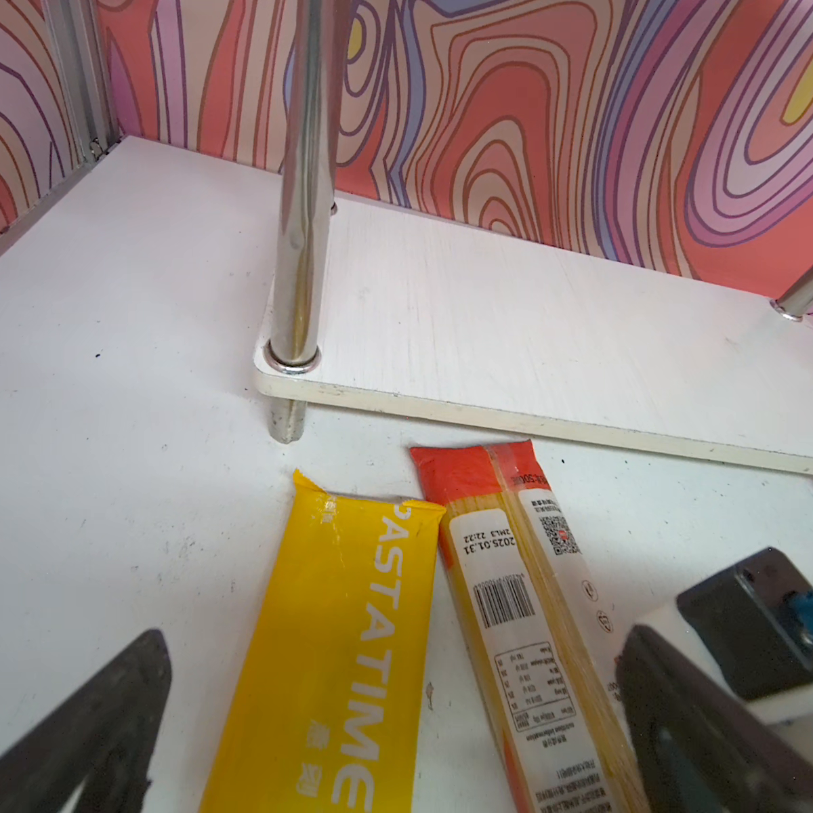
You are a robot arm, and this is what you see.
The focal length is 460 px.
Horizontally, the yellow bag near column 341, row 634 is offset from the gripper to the left.
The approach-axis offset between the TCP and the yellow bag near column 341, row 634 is 80mm.
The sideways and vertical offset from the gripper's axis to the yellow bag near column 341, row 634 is 21mm left and 95mm down.
